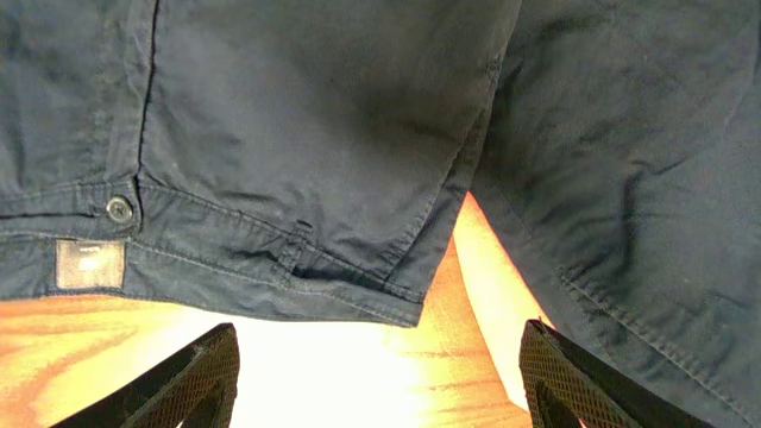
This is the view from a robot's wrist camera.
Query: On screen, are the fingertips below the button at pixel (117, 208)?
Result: yes
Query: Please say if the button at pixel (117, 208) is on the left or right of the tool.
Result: left
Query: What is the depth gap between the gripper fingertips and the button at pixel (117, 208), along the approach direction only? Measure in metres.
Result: 0.149
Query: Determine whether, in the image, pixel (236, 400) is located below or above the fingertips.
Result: below
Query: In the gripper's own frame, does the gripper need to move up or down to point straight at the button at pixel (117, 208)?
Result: down
